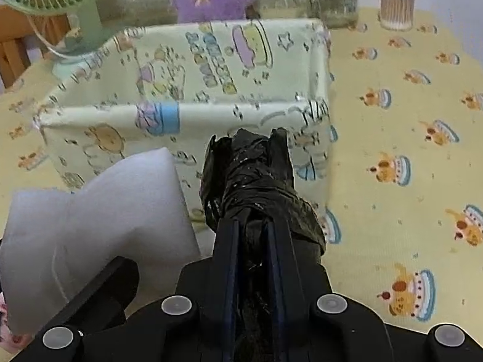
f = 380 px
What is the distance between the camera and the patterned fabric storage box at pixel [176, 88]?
~37.0 cm.
